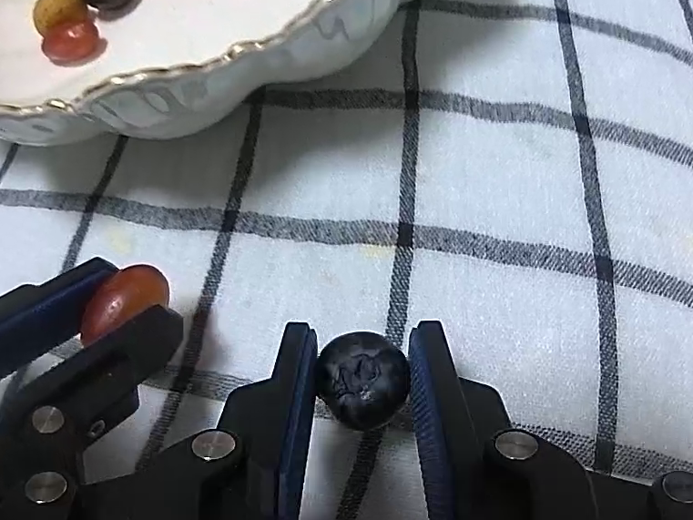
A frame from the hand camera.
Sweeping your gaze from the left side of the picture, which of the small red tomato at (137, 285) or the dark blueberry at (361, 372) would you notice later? The dark blueberry
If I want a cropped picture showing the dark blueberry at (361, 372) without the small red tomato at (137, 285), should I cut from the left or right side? Left
